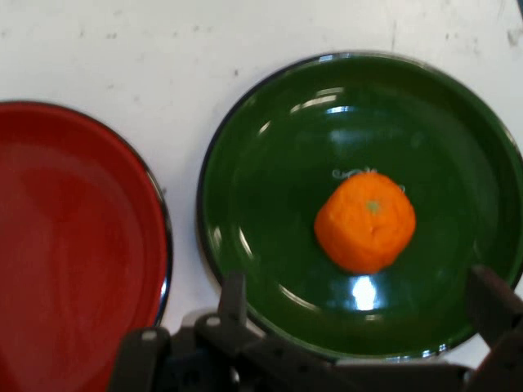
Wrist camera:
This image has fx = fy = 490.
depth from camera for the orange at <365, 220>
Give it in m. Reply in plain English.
The camera is separated from the orange at <365, 220> by 0.312 metres.
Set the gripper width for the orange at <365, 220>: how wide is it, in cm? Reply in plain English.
The estimated width of the orange at <365, 220> is 5.7 centimetres.
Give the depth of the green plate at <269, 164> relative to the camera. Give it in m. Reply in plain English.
The green plate at <269, 164> sits 0.376 metres from the camera.
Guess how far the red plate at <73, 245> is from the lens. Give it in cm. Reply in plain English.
Measured from the camera, the red plate at <73, 245> is 36.1 centimetres away.
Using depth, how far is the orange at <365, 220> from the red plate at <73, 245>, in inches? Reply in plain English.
Between the orange at <365, 220> and the red plate at <73, 245>, the distance is 8.2 inches.
